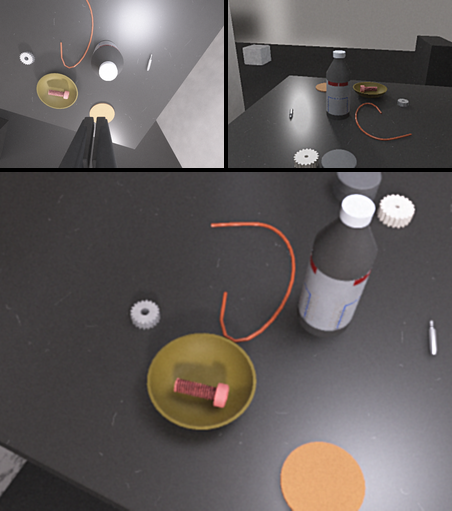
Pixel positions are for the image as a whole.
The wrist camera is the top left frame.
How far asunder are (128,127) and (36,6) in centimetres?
46.1

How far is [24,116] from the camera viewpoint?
1202 mm

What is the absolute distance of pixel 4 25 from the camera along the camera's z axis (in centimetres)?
33.9

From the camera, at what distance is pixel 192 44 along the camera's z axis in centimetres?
38.6

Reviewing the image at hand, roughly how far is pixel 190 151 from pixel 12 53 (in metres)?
0.75

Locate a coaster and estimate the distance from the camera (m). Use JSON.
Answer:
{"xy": [102, 111], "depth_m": 0.456}

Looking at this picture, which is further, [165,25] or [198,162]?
[198,162]

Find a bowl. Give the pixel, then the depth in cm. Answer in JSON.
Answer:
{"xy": [58, 86], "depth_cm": 40.9}

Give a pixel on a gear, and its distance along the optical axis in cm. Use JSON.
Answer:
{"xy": [25, 59], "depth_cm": 36.6}

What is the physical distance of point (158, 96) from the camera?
45.0cm

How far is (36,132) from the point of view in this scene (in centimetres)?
128.2

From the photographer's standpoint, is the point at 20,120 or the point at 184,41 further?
the point at 20,120

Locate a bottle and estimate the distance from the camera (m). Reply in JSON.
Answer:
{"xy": [108, 56], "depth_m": 0.237}

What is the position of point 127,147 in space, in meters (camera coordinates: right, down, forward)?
(0.162, 0.677, 1.432)

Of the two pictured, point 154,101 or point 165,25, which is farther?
point 154,101

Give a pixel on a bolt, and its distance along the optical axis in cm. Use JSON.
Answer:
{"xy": [59, 93], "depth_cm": 39.7}

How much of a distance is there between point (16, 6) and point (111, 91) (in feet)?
1.07

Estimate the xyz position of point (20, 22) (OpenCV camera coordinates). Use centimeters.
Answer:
(-23.0, -15.5, 33.9)

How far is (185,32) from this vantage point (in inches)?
14.65

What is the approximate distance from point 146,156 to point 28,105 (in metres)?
1.46

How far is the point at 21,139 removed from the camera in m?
1.30

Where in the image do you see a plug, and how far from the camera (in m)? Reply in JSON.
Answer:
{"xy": [149, 63], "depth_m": 0.392}

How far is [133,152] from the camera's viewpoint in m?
1.47
